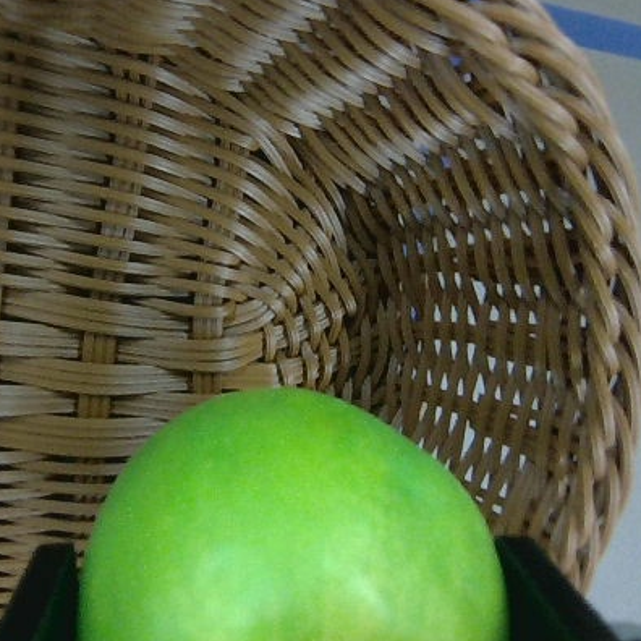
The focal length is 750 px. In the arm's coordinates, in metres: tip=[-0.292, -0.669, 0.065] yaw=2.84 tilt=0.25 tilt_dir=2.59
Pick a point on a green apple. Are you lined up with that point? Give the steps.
Green apple: pixel (280, 539)
Going straight down, the gripper lands at: (280, 564)
Offset right in the picture ≈ -0.007 m
Offset up in the picture ≈ 0.019 m
Picture right, in the arm's axes = (cos(yaw), sin(yaw)) = (cos(2.84), sin(2.84)) = (-0.955, 0.297)
Picture up, in the arm's axes = (-sin(yaw), cos(yaw)) = (-0.297, -0.955)
Move = offset right × picture right + offset up × picture up = -0.007 × (-0.955, 0.297) + 0.019 × (-0.297, -0.955) = (0.001, -0.020) m
Goal = tip + move = (-0.292, -0.669) + (0.001, -0.020) = (-0.291, -0.689) m
Distance to move = √(0.001² + (-0.020)²) = 0.02002 m
Lined up (within 0.02 m)? 0.02002 ≥ 0.02, so no
